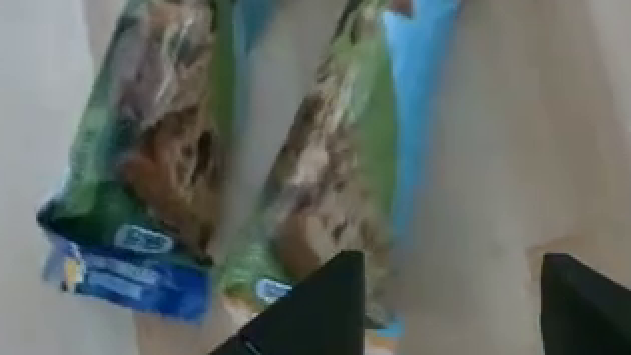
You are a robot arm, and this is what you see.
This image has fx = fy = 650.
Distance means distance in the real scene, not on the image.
[INFO] spatial distance pixel (61, 47) to pixel (159, 319): 6.9 cm
[INFO] camera depth of pixel (53, 75): 16.1 cm
[INFO] lens-to-pixel (135, 249) distance: 13.6 cm
[INFO] pixel (583, 287) to pixel (211, 259) dist: 8.2 cm
[INFO] pixel (153, 97) observed depth: 13.9 cm
[INFO] depth to pixel (211, 259): 14.2 cm
[INFO] greater camera distance (pixel (583, 287), pixel (61, 47)): Pixel (61, 47)
